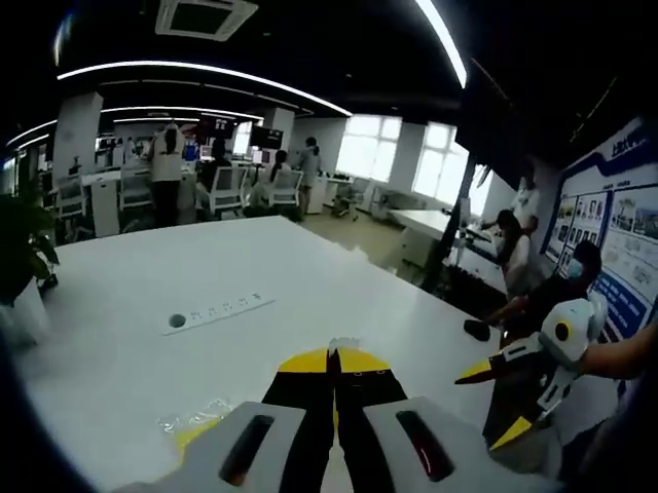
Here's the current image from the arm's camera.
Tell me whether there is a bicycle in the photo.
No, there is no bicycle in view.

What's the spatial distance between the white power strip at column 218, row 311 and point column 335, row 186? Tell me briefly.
About 4.55 m.

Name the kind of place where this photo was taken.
It was taken in an open-plan office with desks, chairs and bright windows.

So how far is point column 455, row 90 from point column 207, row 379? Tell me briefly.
Somewhere around 4.28 m.

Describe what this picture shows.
A gripper with yellow and black tips reaches over a large white table with crinkled clear plastic on it, while people work at desks in the background and another gripper is held at the right.

